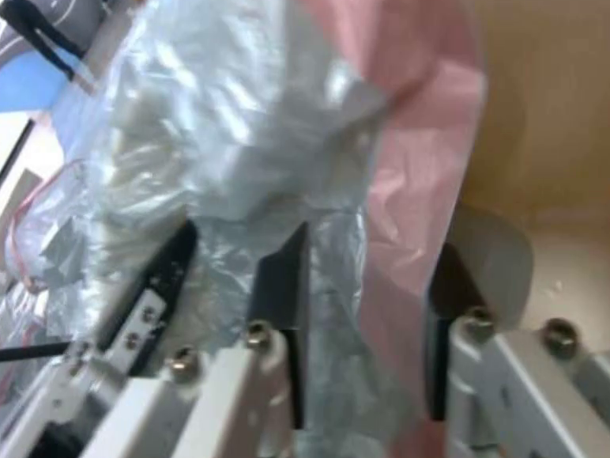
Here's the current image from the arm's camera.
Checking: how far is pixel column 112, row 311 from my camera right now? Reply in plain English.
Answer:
The z-distance from the camera to pixel column 112, row 311 is 16.7 centimetres.
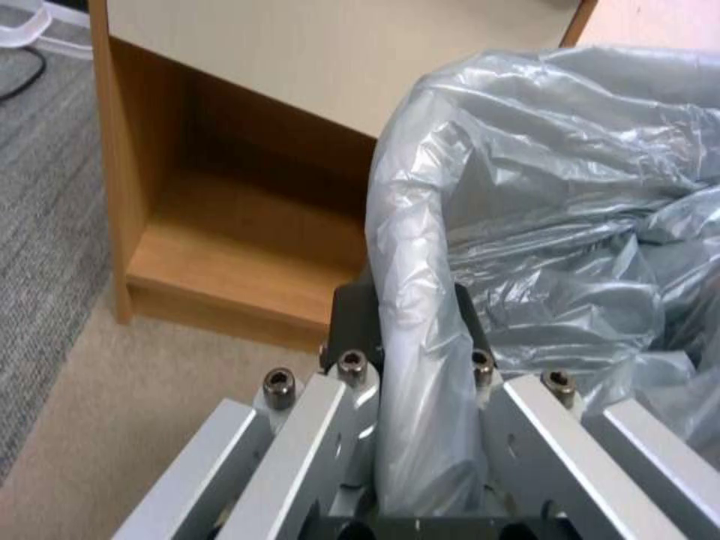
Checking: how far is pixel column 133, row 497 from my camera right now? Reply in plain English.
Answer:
The z-distance from the camera to pixel column 133, row 497 is 36.0 centimetres.
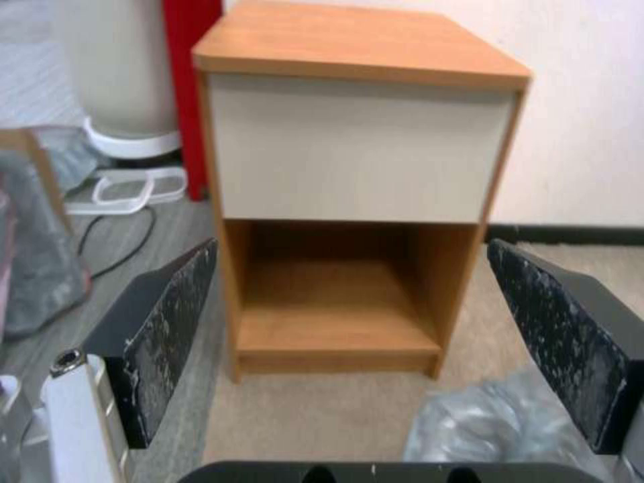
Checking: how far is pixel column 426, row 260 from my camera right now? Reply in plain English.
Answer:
The z-distance from the camera to pixel column 426, row 260 is 67.1 centimetres.
